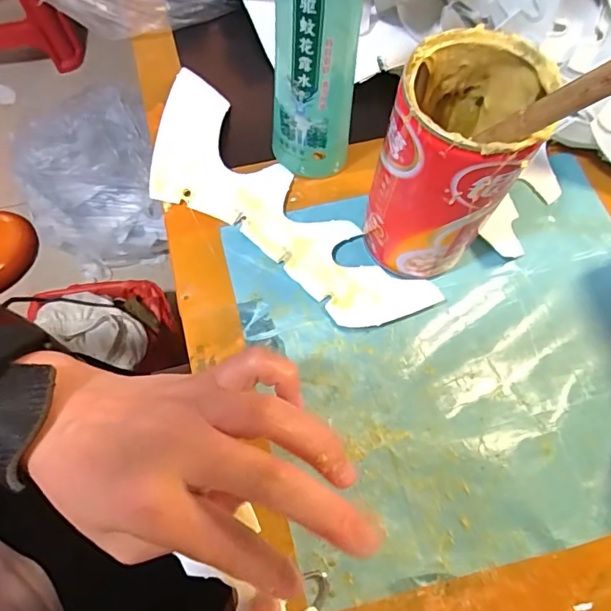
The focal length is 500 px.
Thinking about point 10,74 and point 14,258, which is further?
point 10,74

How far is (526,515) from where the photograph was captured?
25.1 cm

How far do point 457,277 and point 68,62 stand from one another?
4.508 feet

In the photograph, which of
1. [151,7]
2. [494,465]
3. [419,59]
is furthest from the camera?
[151,7]

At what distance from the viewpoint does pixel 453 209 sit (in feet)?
0.751

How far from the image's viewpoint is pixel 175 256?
0.308 m

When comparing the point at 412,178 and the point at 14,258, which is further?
the point at 14,258

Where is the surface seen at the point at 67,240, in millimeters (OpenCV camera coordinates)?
(-522, -142, 1101)

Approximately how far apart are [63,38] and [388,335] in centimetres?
136.6

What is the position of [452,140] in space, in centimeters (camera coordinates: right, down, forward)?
(5.6, -6.3, 19.2)

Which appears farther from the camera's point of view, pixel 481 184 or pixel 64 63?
pixel 64 63

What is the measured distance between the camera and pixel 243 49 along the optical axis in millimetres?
377

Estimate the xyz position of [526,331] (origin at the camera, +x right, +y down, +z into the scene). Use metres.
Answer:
(0.127, 0.015, 0.289)

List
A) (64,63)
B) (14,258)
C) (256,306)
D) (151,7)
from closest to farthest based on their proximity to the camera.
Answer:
(256,306) < (151,7) < (14,258) < (64,63)

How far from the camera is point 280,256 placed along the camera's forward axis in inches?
11.93

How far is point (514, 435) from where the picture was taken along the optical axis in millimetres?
265

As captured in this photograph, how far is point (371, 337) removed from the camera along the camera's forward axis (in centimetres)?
28.8

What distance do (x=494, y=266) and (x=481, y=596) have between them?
179mm

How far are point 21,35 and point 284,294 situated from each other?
131.0 centimetres

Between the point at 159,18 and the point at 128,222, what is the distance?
2.473ft

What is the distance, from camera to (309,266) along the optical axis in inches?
11.80

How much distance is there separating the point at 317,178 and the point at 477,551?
0.765 ft

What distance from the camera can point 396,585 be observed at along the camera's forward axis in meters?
0.242
